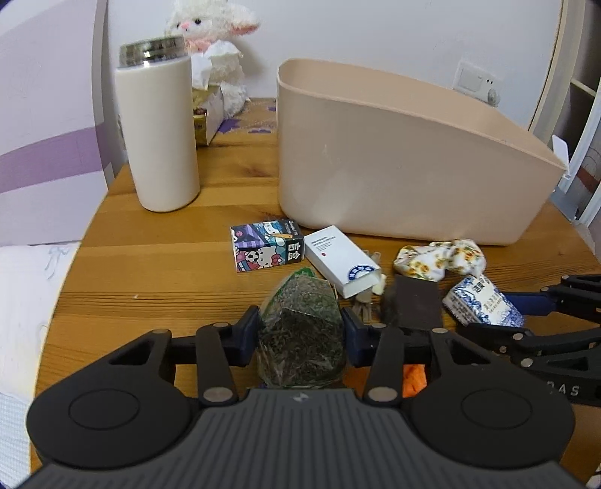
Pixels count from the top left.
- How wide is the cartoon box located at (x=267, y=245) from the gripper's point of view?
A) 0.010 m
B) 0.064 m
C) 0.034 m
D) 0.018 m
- C
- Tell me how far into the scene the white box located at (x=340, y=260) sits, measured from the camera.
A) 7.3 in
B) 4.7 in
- A
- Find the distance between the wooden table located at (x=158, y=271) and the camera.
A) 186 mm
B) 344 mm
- A
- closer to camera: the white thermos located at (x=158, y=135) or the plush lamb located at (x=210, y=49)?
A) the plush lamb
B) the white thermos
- B
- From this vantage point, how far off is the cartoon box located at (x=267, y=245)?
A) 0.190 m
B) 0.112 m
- A
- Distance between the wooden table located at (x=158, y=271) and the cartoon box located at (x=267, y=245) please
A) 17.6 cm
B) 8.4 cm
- B
